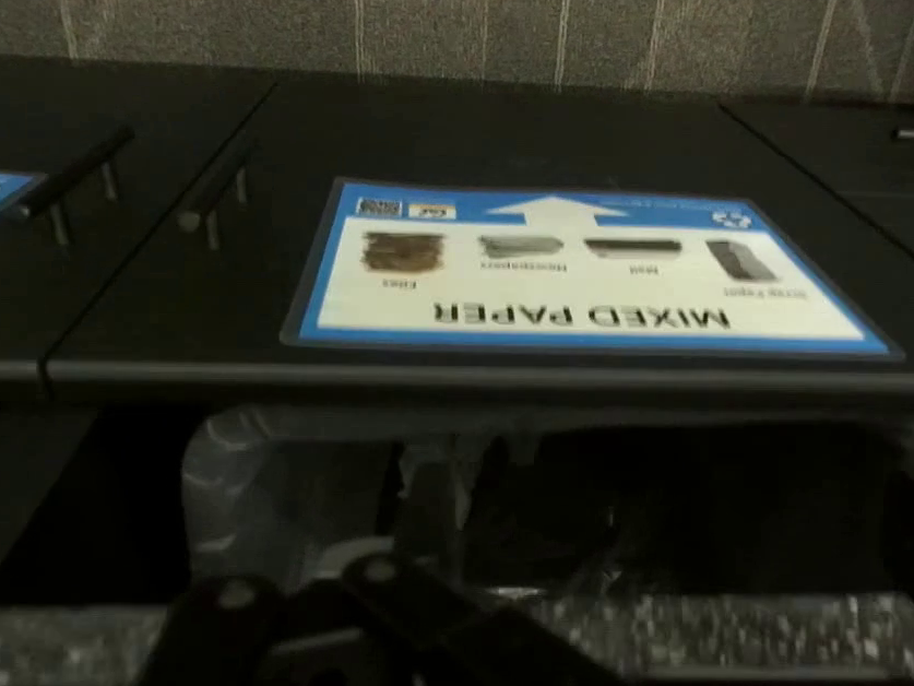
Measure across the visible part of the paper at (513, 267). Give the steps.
Real span ≈ 28.2 cm
Edge pixels: (317, 261), (821, 278)
Apparent span = sqrt((821 - 317)^2 + (278 - 261)^2) = 504 px
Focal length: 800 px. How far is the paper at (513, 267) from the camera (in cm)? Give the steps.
Distance = focal length * real span / apparent span = 800 * 28.2 / 504 = 44.8 cm
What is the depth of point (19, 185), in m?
0.494
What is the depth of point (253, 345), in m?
0.349
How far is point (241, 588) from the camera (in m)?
0.107
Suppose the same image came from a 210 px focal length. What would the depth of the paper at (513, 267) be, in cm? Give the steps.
Distance = focal length * real span / apparent span = 210 * 28.2 / 504 = 11.8 cm
